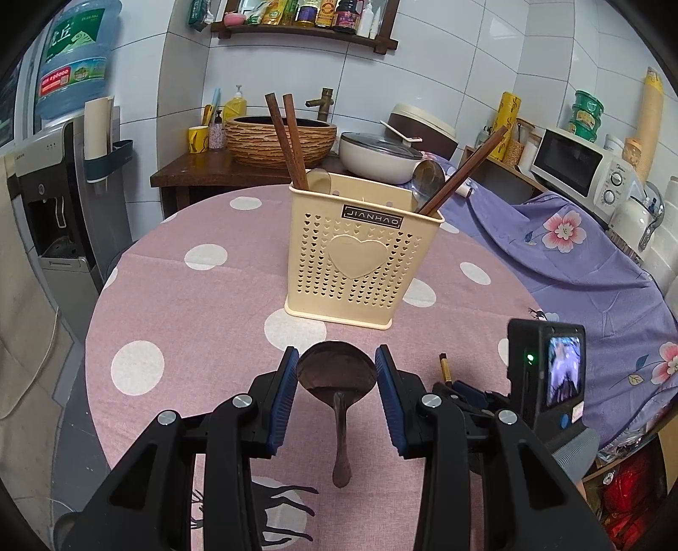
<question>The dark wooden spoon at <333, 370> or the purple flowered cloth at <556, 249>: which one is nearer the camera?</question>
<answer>the dark wooden spoon</answer>
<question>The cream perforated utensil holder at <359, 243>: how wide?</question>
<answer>13.1 centimetres</answer>
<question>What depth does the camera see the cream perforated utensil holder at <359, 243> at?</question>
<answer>24.0 centimetres</answer>
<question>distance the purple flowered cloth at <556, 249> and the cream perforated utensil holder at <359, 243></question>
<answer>74.7 centimetres</answer>
